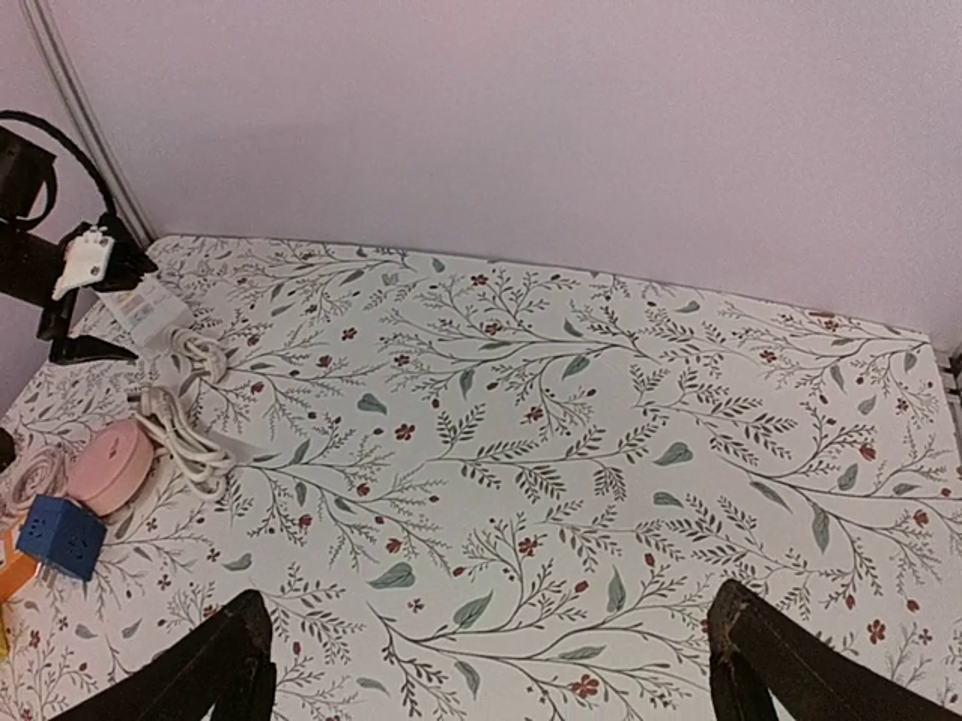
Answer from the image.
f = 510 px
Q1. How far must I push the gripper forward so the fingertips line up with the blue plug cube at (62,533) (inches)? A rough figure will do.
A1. 7

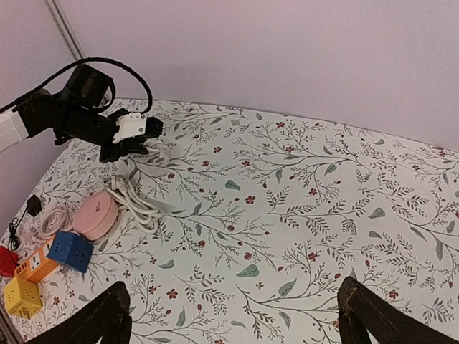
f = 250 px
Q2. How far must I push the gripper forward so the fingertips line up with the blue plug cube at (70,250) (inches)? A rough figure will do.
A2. 8

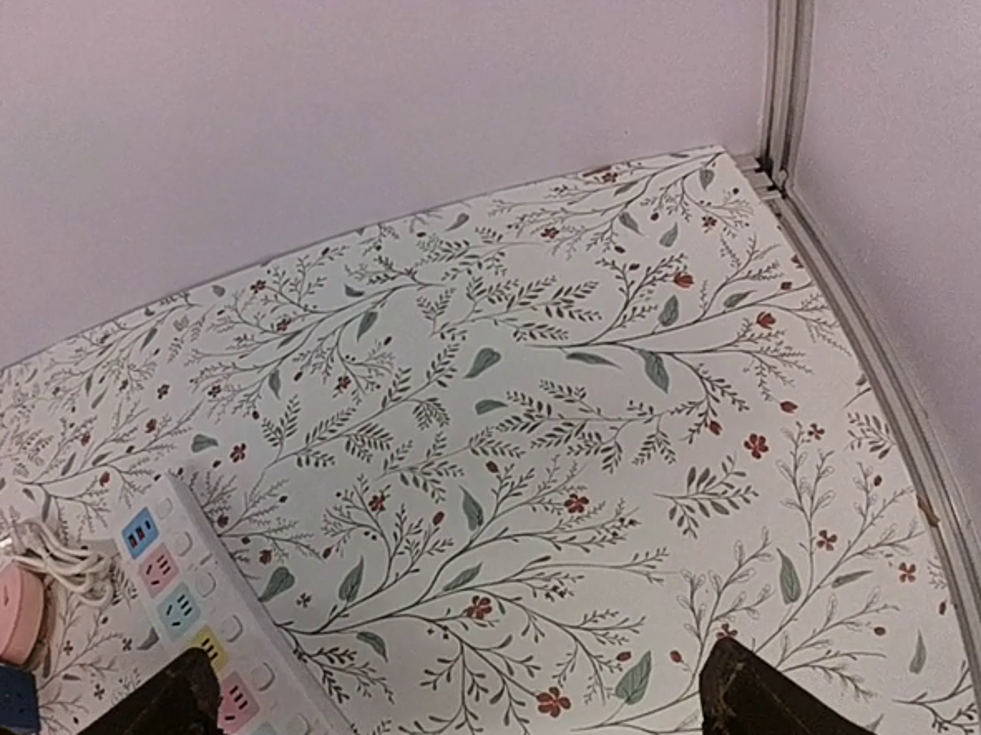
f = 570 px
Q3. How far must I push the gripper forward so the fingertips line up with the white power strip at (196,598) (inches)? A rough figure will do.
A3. 8

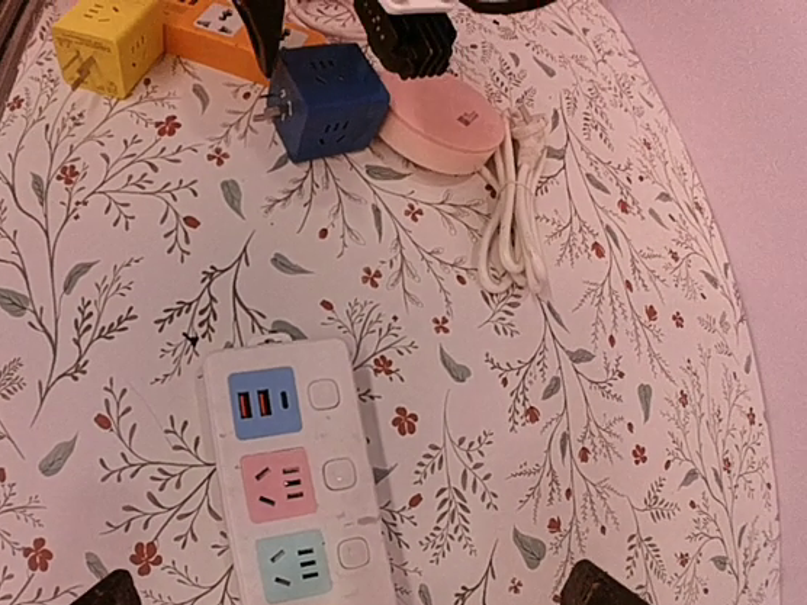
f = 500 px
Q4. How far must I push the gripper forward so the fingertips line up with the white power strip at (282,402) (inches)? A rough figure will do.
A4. 6

